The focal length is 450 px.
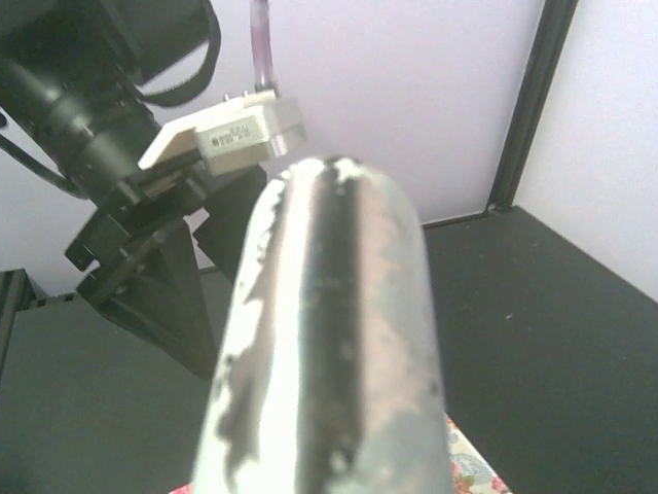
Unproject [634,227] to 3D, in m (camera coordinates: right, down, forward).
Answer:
(0.394, -0.025, 0.579)

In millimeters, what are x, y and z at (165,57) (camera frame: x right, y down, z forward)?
(-91, -105, 243)

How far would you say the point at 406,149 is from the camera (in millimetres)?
657

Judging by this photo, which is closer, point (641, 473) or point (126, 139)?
point (126, 139)

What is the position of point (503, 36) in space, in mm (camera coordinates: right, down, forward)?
(239, -289, 614)

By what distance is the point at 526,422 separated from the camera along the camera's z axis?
0.40m

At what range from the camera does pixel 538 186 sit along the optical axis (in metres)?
0.71

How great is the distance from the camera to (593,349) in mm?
477

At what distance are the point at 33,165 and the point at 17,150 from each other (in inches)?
0.44

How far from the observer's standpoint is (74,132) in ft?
0.70

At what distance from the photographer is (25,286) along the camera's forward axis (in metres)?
0.53

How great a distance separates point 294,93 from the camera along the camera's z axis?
1.800ft

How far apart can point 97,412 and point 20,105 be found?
279mm

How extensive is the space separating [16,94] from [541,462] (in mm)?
443

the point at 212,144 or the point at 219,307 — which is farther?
the point at 219,307

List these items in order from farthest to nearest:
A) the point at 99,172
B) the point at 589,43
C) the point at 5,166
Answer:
the point at 589,43 → the point at 5,166 → the point at 99,172

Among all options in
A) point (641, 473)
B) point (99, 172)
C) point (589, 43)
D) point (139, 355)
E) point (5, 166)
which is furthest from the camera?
point (589, 43)

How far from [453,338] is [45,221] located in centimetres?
48.8

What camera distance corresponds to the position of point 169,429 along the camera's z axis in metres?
0.37

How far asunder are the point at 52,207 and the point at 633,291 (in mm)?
715

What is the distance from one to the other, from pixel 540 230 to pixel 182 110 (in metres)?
0.53

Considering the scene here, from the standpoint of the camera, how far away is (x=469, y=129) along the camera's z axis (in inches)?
26.78

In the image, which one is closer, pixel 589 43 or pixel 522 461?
pixel 522 461
